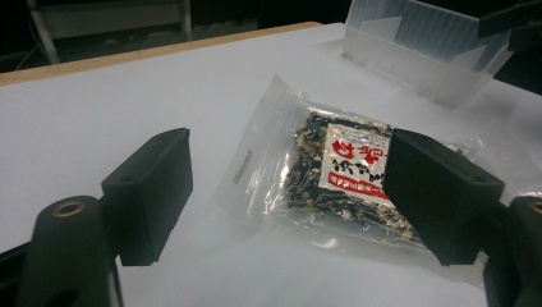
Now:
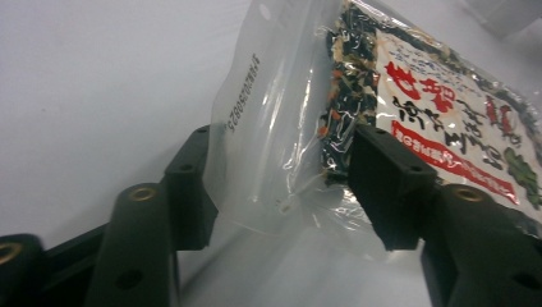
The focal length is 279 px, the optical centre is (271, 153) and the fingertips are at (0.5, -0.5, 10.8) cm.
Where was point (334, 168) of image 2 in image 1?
[293, 200]
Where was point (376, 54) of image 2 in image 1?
[326, 138]
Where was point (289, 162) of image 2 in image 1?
[269, 200]
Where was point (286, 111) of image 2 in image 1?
[268, 175]
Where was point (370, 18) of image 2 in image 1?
[324, 118]
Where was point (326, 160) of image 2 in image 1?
[289, 196]
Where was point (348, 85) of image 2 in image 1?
[305, 157]
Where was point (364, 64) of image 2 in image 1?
[316, 145]
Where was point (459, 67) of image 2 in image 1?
[392, 135]
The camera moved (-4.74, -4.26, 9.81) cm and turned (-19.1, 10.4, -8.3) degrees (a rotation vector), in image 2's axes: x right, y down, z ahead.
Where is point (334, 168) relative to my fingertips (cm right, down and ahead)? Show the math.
Same point in image 1: (293, 200)
Lens distortion: small
With the camera's turn undone = (293, 200) rotated by (19.1, -10.4, 8.3) degrees = (242, 105)
Shift in x = 242 - 334 = -92 px
Pixels from centre = 242 - 271 = -29 px
Depth = (focal length * move right - pixels from centre * move ahead) / shift = (279 * (-4.74) - (-29) * 9.81) / (-92) = (-1322.46 - (-284.49)) / (-92) = -1037.97 / (-92) = 11.3 cm
Right of the camera = (x - centre x) * depth / focal length = (334 - 271) * 11.3 / 279 = 2.6 cm
Down from the camera = (y - centre y) * depth / focal length = (168 - 153) * 11.3 / 279 = 0.6 cm
Offset = (right, down, depth) - fingertips = (2.6, 0.6, 11.3) - (0.5, -0.5, 10.8) = (2.1, 1.1, 0.5) cm
Between the fingers? maybe
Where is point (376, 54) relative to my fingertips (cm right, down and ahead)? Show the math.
Same point in image 1: (326, 138)
Lens distortion: small
With the camera's turn undone = (326, 138) rotated by (19.1, -10.4, 8.3) degrees = (285, 46)
Shift in x = 285 - 376 = -91 px
Pixels from centre = 285 - 271 = 14 px
Depth = (focal length * move right - pixels from centre * move ahead) / shift = (279 * (-4.74) - 14 * 9.81) / (-91) = (-1322.46 - 137.34) / (-91) = -1459.8 / (-91) = 16.0 cm
Right of the camera = (x - centre x) * depth / focal length = (376 - 271) * 16.0 / 279 = 6.0 cm
Down from the camera = (y - centre y) * depth / focal length = (54 - 153) * 16.0 / 279 = -5.7 cm
Offset = (right, down, depth) - fingertips = (6.0, -5.7, 16.0) - (0.5, -0.5, 10.8) = (5.5, -5.2, 5.2) cm
Between the fingers? no
